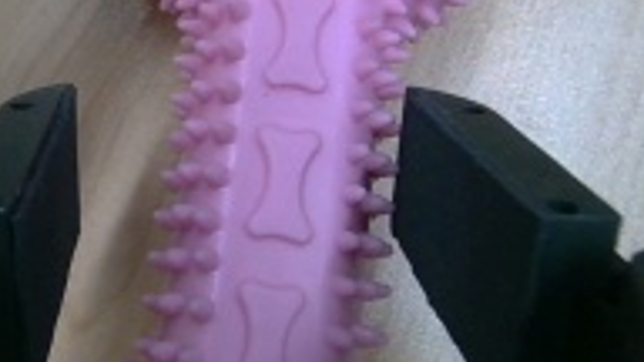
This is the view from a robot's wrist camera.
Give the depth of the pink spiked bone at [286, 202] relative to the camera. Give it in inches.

Roughly 3.3 inches from the viewpoint.

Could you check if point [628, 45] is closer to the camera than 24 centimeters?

yes

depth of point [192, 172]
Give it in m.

Roughly 0.084 meters from the viewpoint.

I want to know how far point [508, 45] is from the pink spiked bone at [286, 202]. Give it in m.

approx 0.071 meters

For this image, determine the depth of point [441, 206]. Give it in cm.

Close to 9.0 centimeters.

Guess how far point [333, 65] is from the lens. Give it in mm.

Its depth is about 87 millimeters.

